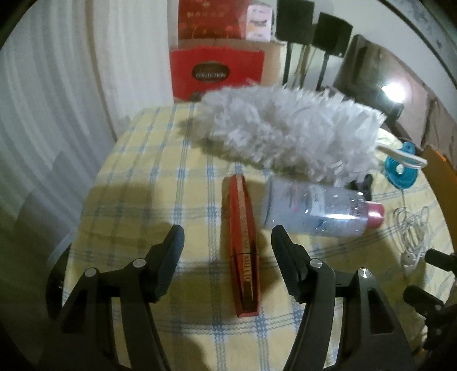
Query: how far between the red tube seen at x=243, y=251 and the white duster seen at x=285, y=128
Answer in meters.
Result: Just about 0.107 m.
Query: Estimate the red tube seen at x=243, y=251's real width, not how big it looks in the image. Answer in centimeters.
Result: It's about 1.9 cm across.
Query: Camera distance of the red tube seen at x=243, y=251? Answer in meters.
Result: About 0.113 m from the camera.
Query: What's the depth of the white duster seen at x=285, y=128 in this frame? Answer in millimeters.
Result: I'd estimate 143 mm.
